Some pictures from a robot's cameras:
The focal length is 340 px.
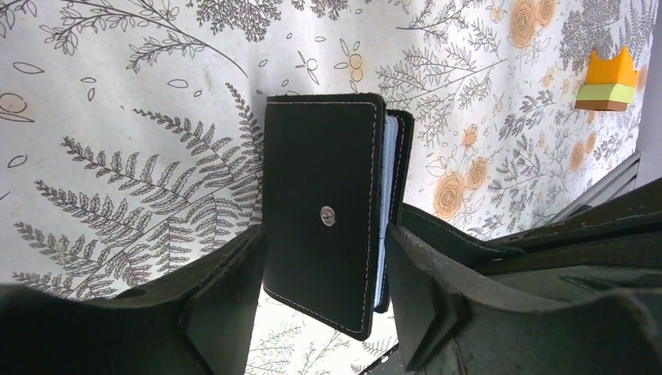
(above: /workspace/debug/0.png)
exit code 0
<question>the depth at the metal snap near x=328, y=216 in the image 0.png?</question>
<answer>around 14.6 centimetres</answer>
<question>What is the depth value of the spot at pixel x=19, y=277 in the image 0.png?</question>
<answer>around 13.4 centimetres</answer>
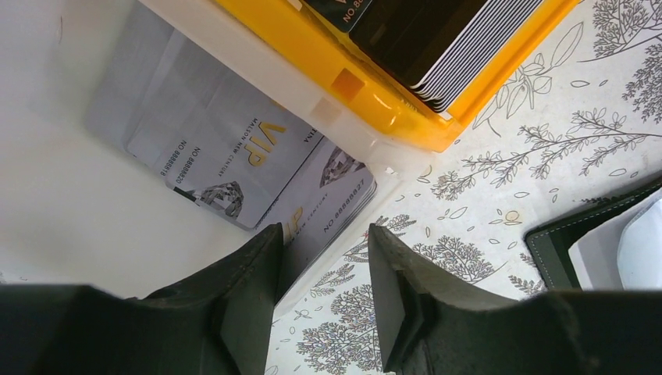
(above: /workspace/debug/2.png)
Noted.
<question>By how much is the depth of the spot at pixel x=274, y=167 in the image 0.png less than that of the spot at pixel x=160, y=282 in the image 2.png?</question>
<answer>6.0 centimetres</answer>
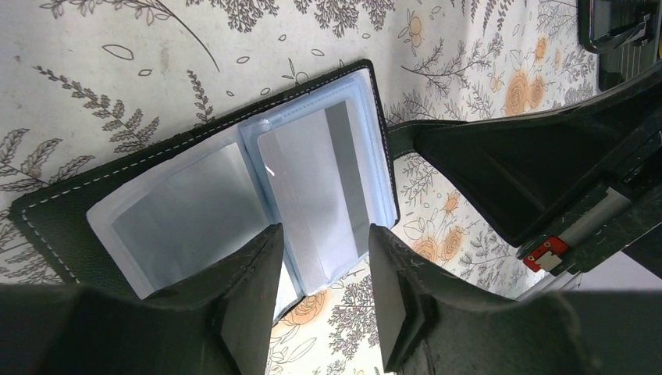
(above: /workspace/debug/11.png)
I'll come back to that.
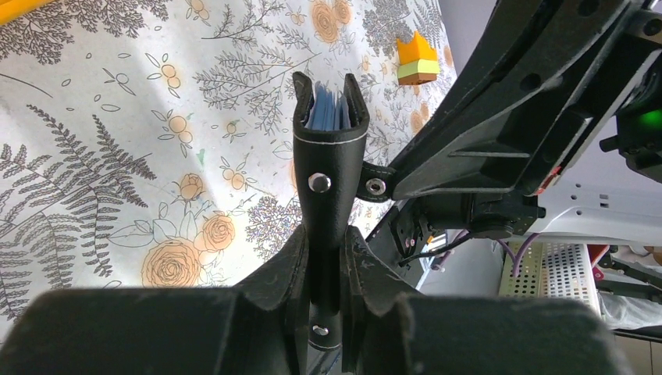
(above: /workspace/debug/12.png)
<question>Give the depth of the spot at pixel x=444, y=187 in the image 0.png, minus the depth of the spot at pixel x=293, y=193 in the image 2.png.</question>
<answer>12.0 centimetres</answer>
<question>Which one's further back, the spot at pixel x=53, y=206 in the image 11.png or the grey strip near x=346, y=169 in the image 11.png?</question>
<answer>the grey strip near x=346, y=169 in the image 11.png</answer>
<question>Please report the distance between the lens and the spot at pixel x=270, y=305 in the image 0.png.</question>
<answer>around 20.7 centimetres</answer>
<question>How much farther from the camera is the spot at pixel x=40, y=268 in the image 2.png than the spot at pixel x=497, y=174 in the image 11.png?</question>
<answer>4.8 centimetres</answer>
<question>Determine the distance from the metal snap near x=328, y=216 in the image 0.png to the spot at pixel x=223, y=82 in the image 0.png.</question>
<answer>around 8.4 centimetres</answer>
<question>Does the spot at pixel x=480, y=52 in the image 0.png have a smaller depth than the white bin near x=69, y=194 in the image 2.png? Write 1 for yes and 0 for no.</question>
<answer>0</answer>
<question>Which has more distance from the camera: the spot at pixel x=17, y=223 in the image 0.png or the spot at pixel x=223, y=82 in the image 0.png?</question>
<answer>the spot at pixel x=223, y=82 in the image 0.png</answer>
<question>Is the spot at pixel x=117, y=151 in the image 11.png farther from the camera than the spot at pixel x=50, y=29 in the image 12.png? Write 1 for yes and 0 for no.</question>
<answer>0</answer>
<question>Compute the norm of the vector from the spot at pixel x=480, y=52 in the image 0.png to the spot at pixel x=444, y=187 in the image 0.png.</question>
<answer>around 11.4 centimetres</answer>
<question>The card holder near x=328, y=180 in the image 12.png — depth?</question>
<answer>around 10.2 centimetres</answer>
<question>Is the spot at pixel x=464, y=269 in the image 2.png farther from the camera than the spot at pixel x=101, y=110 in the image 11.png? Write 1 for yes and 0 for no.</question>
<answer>1</answer>
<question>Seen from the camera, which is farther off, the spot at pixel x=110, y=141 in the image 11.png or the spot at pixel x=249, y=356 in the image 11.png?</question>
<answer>the spot at pixel x=110, y=141 in the image 11.png</answer>
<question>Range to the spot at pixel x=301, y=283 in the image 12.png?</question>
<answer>around 8.5 centimetres</answer>
